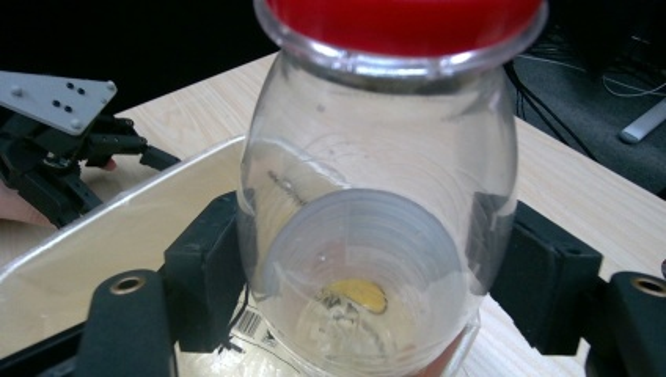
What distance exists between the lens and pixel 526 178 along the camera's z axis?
37.9 centimetres

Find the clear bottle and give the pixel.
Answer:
(377, 204)

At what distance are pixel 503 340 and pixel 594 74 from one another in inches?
66.66

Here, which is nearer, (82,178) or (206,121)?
(82,178)

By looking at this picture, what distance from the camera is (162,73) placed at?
73.9 cm

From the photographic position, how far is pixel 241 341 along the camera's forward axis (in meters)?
0.257

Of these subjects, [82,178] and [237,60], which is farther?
[237,60]

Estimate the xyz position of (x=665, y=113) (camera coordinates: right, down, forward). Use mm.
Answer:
(1386, -309, 1416)

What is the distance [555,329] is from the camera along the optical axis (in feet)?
0.233

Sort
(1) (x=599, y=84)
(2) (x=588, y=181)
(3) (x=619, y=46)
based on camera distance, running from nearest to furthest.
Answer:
(2) (x=588, y=181), (3) (x=619, y=46), (1) (x=599, y=84)

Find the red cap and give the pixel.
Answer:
(401, 19)

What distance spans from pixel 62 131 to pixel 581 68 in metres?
2.092

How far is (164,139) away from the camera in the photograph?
0.402m

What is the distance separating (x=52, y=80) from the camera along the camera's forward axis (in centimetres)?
23.9

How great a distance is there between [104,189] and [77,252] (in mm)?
224

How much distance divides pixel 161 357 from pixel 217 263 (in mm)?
25

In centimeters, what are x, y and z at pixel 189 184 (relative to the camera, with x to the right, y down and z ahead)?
(-8.0, -0.2, 19.0)

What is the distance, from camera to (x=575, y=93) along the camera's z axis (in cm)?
153.6

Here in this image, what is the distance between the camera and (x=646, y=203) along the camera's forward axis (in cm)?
36.2
